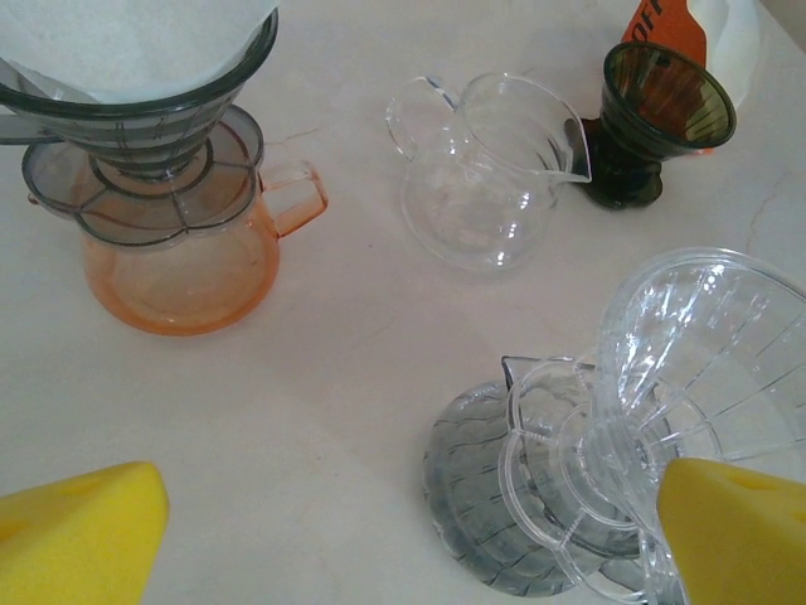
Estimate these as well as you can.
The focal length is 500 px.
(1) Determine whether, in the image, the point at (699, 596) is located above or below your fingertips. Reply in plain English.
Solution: In the image, the point at (699, 596) is below the fingertips.
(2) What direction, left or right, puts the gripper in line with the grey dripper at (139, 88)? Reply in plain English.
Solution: Should be left.
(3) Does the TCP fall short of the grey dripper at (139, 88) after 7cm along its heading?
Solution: yes
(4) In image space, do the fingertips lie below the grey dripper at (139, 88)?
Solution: Yes.
